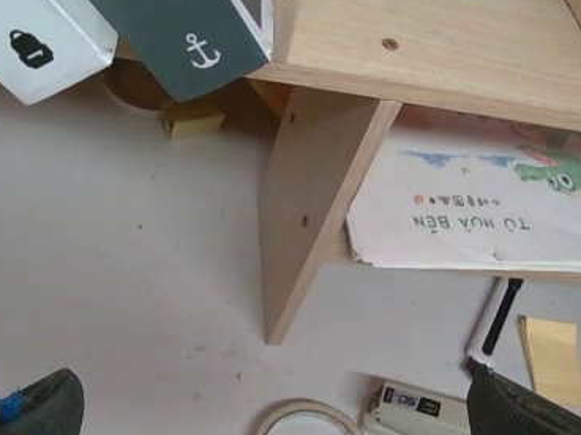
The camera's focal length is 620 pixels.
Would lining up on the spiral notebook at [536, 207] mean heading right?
Yes.
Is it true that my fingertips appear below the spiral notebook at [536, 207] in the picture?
Yes.
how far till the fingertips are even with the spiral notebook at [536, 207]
24.5 centimeters.
